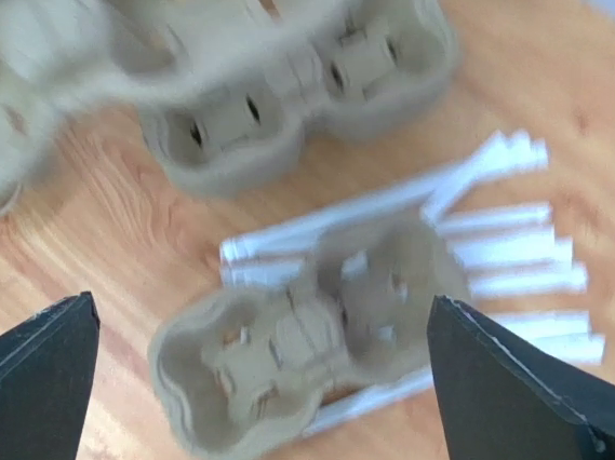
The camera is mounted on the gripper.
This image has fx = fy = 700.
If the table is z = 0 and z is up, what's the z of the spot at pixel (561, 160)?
0.0 cm

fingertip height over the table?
35.1 cm

